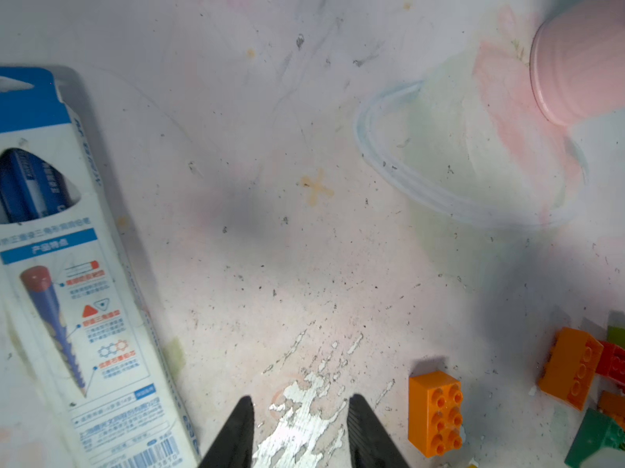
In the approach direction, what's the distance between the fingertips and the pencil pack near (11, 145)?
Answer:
0.056 m
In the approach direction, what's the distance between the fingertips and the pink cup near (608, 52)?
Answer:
0.170 m
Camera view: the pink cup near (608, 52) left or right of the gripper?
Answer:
right
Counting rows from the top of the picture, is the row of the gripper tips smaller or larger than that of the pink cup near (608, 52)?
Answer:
larger
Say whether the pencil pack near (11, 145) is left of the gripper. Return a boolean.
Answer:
true
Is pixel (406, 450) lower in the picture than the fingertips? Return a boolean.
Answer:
true
